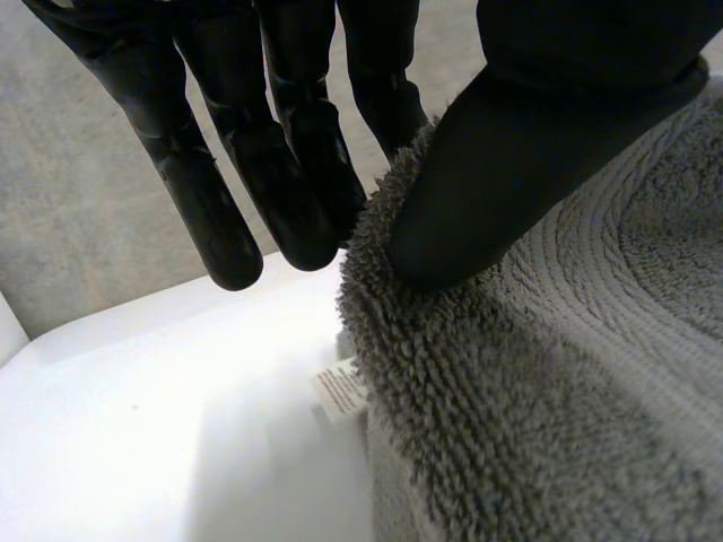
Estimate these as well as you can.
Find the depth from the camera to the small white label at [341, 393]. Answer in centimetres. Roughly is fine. 23 centimetres
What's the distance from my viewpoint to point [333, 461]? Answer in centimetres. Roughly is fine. 19 centimetres
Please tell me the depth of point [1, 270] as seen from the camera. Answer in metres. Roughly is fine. 0.53 metres
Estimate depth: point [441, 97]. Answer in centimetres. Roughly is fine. 62 centimetres
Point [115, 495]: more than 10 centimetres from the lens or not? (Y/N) Y
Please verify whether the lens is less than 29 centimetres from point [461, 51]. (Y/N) N
